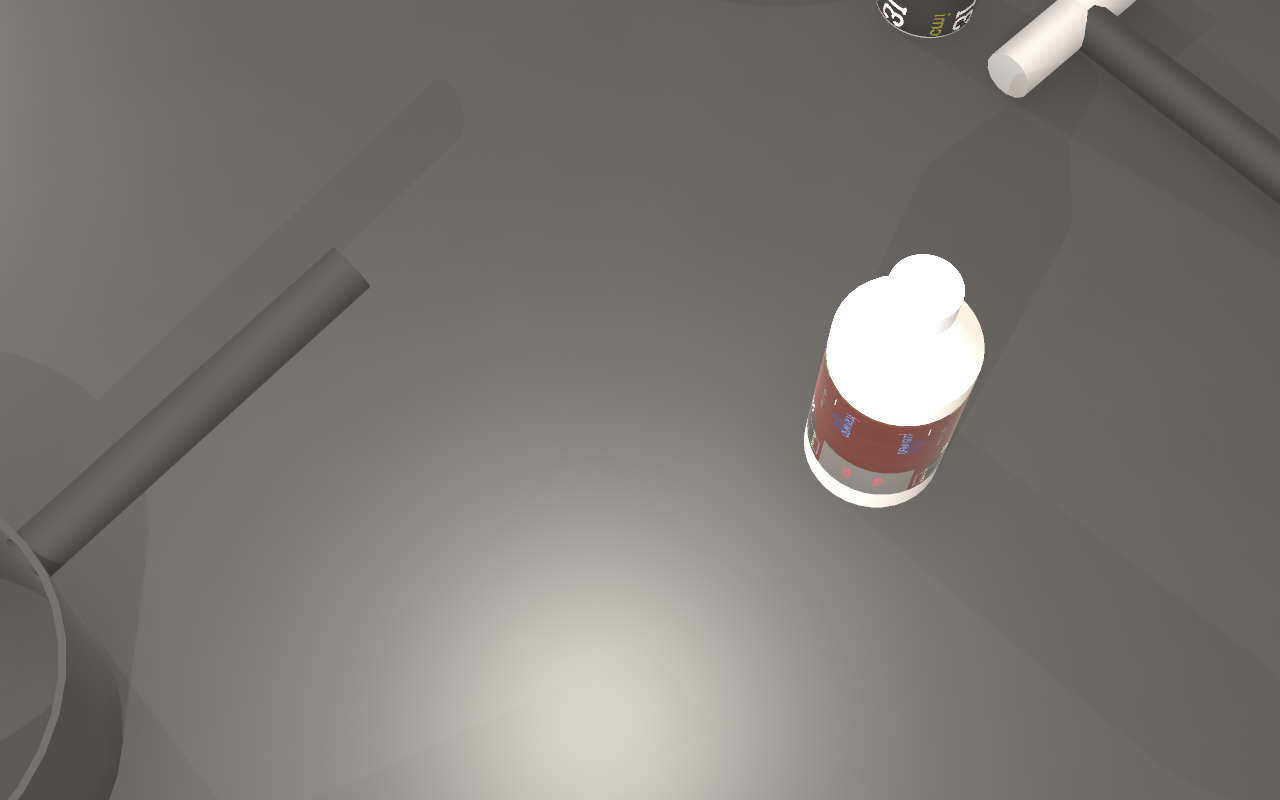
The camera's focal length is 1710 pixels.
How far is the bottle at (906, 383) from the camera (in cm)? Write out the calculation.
Actual span ≈ 6.1 cm
Edges: (823, 356), (965, 403)
Span in pixels = √((965 - 823)² + (403 - 356)²) = 150 px
Distance from the camera = focal length · actual span / span in pixels = 1710 · 6.1 / 150 = 69.5 cm
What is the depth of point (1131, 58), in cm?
86.6
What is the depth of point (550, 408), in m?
0.80
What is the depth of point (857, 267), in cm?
83.5
